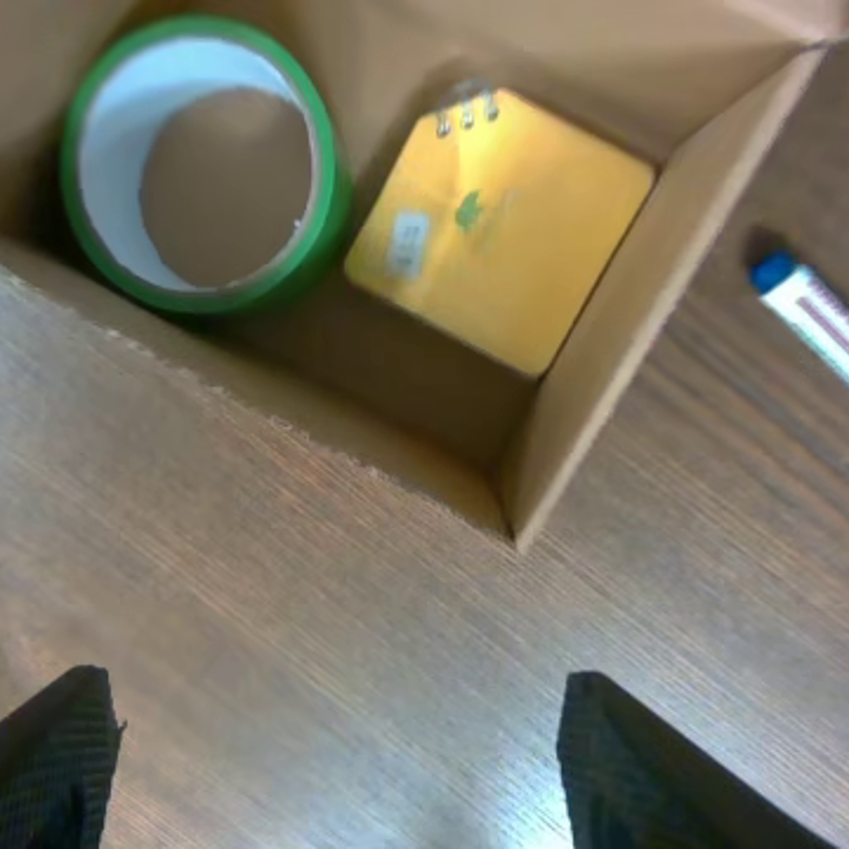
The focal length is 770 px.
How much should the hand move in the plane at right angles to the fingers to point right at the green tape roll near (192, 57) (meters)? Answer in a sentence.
Before approaching the green tape roll, the arm must first move 0.050 meters left and 0.076 meters up.
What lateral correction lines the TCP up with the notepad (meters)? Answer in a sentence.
Centering the tool tip on the notepad calls for a sideways translation of 0.057 meters right.
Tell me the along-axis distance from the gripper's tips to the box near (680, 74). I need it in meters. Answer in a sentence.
Along where the gripper points, the separation between its tips and the box is 0.155 meters.
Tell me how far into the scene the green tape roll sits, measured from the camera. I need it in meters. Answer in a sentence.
The green tape roll is at a depth of 0.253 meters.
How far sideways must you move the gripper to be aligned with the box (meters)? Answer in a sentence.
Seen from the wrist camera, the box is offset from the fingertips by 0.091 meters right.
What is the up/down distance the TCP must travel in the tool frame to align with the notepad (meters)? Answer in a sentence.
According to the wrist camera, the notepad sits relative to the claw's center line at 0.032 meters up.
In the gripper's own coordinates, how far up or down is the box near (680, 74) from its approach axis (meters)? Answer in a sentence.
The TCP, moving up or down in the gripper frame to center on the box near (680, 74), needs to go 0.072 meters up.
